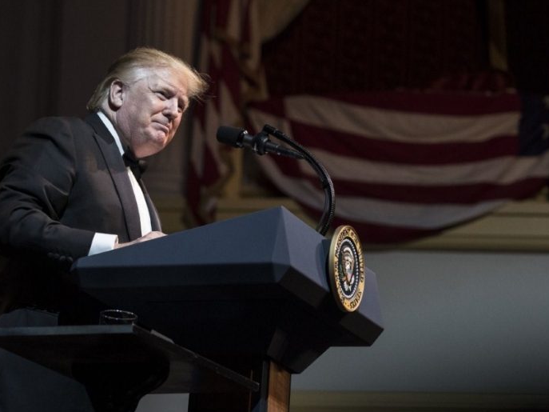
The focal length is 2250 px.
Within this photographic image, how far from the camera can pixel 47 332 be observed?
3.37m

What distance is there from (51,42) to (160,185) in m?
1.32

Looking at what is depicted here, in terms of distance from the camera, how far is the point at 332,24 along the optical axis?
11606 millimetres

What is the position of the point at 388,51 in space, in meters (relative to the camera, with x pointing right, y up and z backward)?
(0.59, 0.79, -11.57)

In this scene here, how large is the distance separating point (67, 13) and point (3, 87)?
0.50m

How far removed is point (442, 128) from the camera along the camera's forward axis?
10515 mm

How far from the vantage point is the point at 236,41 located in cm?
1072

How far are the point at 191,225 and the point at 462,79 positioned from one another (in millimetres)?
1573

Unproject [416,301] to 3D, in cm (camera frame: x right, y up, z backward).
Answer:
(64, -43, -1011)

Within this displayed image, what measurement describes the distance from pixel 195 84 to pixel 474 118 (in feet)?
17.6

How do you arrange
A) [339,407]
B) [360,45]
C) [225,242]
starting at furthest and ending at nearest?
1. [360,45]
2. [339,407]
3. [225,242]

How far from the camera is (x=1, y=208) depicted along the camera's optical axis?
425 centimetres

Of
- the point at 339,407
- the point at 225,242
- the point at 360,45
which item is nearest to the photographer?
the point at 225,242

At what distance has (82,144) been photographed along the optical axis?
15.3ft

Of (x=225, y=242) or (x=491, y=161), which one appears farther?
(x=491, y=161)

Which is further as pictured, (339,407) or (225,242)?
(339,407)

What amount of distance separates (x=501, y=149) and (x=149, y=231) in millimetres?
5669

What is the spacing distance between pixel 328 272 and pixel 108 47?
7.34m

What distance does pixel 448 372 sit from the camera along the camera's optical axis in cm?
989

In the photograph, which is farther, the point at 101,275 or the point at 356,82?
the point at 356,82

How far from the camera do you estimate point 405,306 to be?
10.1 metres

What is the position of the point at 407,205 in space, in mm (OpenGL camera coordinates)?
(612, 4, -10340)

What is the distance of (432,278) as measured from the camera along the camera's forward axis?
10163 mm
